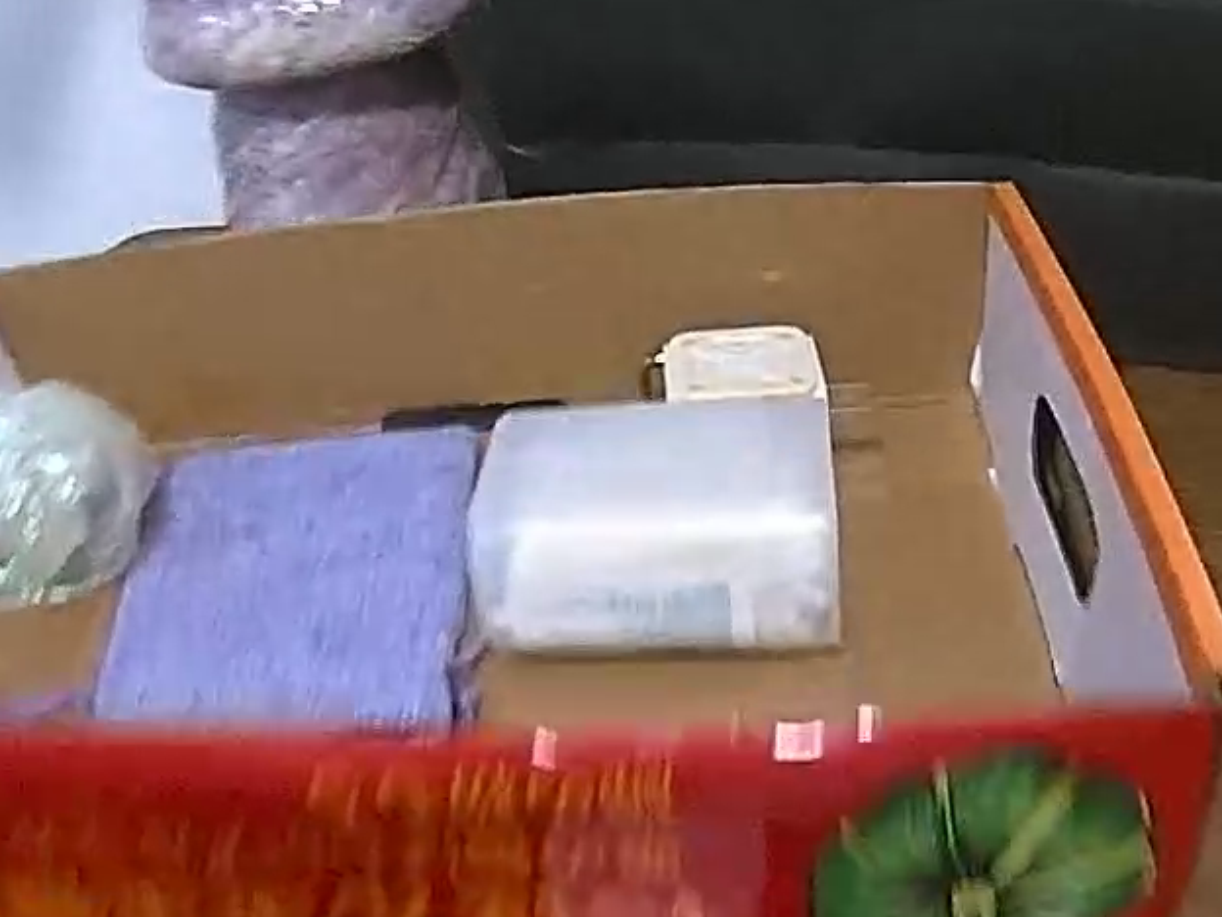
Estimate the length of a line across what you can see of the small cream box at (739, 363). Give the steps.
Physical span ≈ 4.6 cm
Opposite edges: (650, 367), (821, 361)
Span in the image = √((821 - 650)² + (367 - 361)²) = 171 px
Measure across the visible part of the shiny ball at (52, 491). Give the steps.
Physical span ≈ 6.4 cm
Opposite edges: (9, 610), (89, 393)
Span in the image = √((89 - 9)² + (610 - 393)²) = 231 px
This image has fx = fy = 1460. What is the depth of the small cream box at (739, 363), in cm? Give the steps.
Depth = focal length × physical span / span in the image = 1460 × 4.6 / 171 = 39.3 cm
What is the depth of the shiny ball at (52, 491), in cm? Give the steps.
Depth = focal length × physical span / span in the image = 1460 × 6.4 / 231 = 40.5 cm
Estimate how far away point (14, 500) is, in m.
0.380
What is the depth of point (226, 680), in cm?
34.5
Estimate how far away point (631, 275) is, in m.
0.412
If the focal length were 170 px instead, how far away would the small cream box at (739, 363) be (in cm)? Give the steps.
Depth = focal length × physical span / span in the image = 170 × 4.6 / 171 = 4.6 cm
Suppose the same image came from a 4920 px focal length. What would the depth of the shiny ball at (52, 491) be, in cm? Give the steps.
Depth = focal length × physical span / span in the image = 4920 × 6.4 / 231 = 136.3 cm
